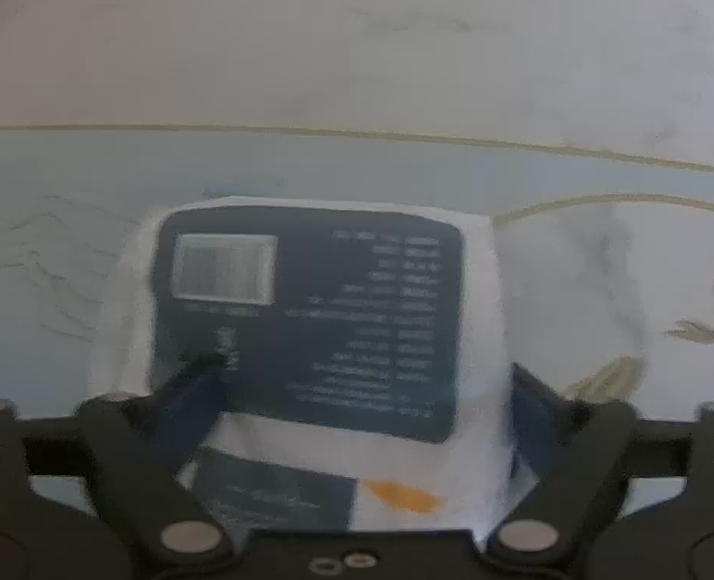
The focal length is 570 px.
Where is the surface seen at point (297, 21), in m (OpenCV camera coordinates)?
(-0.034, -0.151, 0.297)

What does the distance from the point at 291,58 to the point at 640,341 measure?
0.215m

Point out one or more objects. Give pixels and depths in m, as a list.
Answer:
- table (452, 37): 0.267 m

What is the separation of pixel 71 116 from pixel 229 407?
0.233 meters

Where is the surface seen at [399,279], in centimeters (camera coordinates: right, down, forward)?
(1.0, -0.2, 13.3)

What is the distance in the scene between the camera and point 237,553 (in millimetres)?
56

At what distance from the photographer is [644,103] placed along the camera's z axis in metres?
0.223

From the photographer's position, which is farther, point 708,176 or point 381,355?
point 708,176

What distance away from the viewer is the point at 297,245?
13.5 cm

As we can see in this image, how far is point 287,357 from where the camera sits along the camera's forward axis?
136 mm

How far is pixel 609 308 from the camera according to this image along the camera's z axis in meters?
0.175

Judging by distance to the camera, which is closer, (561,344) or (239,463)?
(239,463)

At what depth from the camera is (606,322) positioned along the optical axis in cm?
17.3

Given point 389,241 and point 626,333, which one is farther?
point 626,333

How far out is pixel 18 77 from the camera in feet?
1.077

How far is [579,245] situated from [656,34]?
154mm

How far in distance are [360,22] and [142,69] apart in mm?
129

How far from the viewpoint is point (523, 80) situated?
24.2cm
